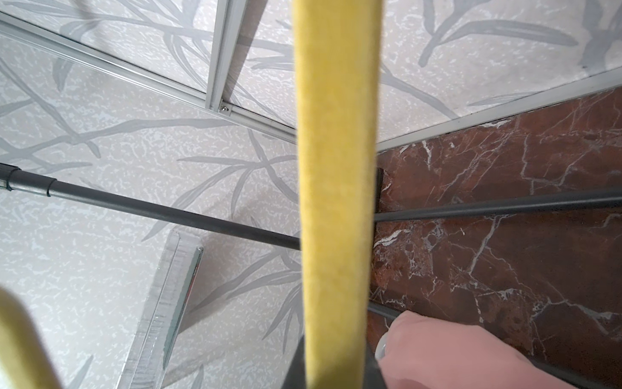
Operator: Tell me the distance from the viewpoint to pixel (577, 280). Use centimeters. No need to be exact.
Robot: ~28 cm
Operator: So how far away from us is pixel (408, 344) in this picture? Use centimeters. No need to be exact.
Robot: ~27 cm
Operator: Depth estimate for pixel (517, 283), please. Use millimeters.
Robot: ~327 mm
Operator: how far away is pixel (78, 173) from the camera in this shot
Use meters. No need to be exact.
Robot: ~0.65 m
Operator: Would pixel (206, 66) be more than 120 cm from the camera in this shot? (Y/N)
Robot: N
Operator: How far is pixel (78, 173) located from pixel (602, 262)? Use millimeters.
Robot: ~875 mm
